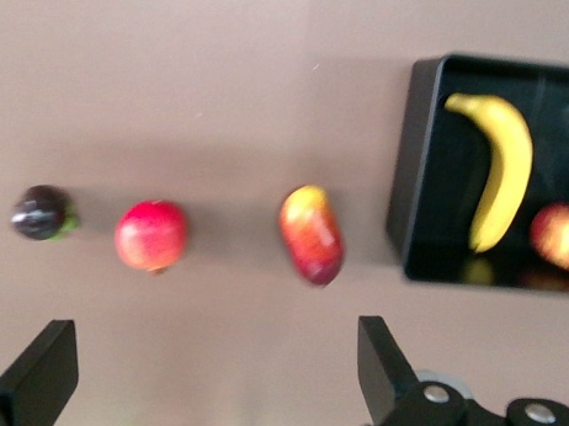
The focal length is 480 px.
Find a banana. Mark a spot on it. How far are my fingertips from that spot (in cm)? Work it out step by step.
Where the fingertips would meet: at (220, 328), depth ≈ 16.4 cm
Banana: at (501, 123), depth ≈ 52.2 cm
Ahead = object depth - fingertip depth = 52.2 - 16.4 = 35.8 cm
Right of the fingertips ≈ 28.7 cm
Down from the fingertips ≈ -8.9 cm
Straight-line distance = √(ahead² + right² + down²) = √(35.8² + 28.7² + (-8.9)²) = 46.7 cm
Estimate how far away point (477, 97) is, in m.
0.552
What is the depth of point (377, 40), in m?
0.541
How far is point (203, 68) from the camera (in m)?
0.544
